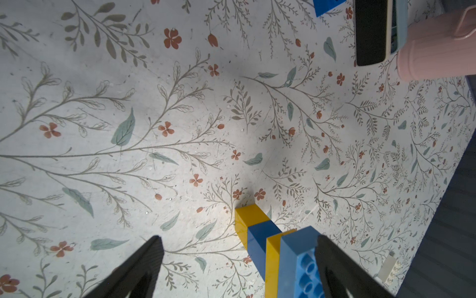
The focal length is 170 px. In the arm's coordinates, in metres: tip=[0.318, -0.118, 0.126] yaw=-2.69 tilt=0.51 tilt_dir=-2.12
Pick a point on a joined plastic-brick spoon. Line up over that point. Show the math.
Joined plastic-brick spoon: at (260, 240)
Spot straight below the gripper: (197, 177)
Error right in the picture ≈ 0.050 m
Error up in the picture ≈ -0.053 m
Picture right, in the arm's axes = (cos(yaw), sin(yaw)) = (cos(-2.69), sin(-2.69)) = (-0.900, -0.436)
Picture up, in the arm's axes = (-sin(yaw), cos(yaw)) = (0.436, -0.900)
Move = error right × picture right + error up × picture up = 0.050 × (-0.900, -0.436) + (-0.053) × (0.436, -0.900) = (-0.068, 0.026) m
Goal = tip + move = (0.318, -0.118) + (-0.068, 0.026) = (0.250, -0.092) m
Distance to move = √((-0.068)² + 0.026²) = 0.073 m
Lined up before the move (within 0.02 m)? 0.073 ≥ 0.02, so no
